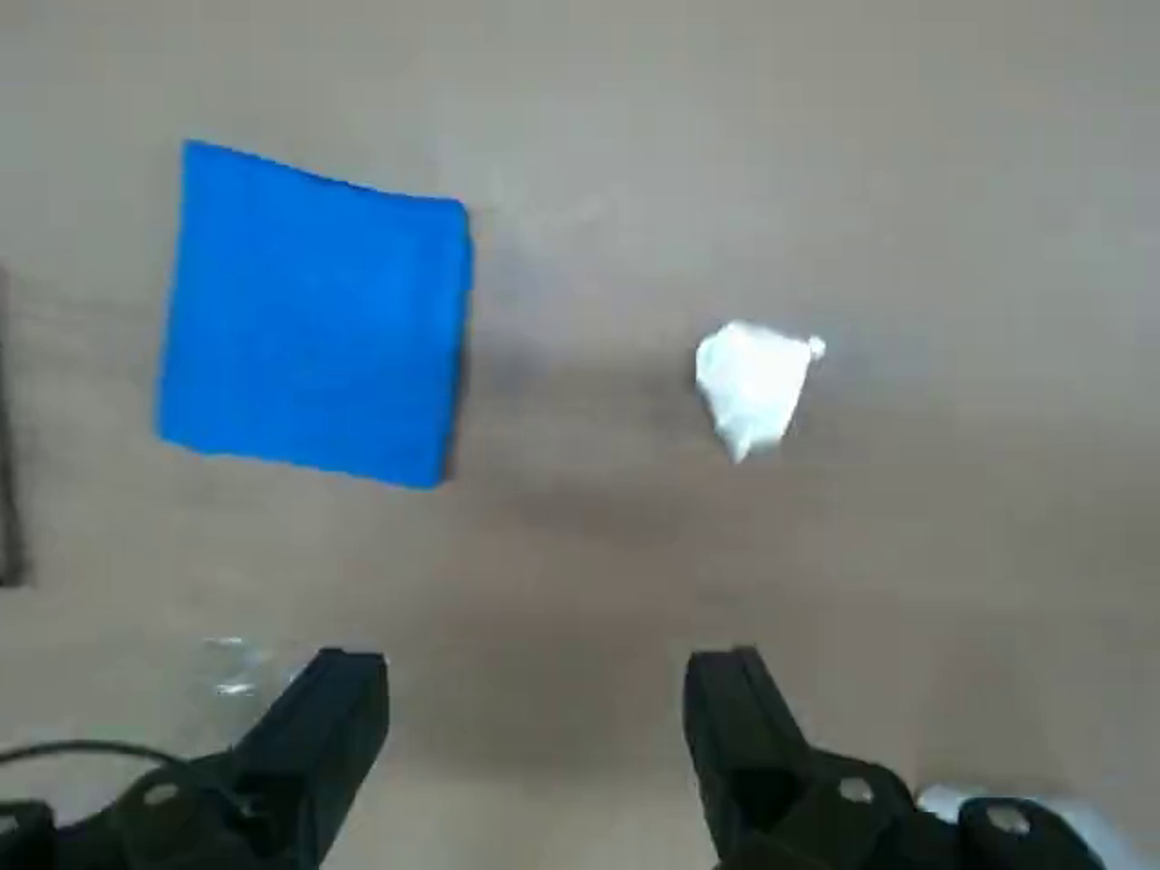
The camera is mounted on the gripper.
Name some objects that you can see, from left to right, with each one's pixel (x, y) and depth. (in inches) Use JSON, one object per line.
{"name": "blue cloth", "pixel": [316, 321], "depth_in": 17.1}
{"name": "crumpled white paper", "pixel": [751, 377], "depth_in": 17.6}

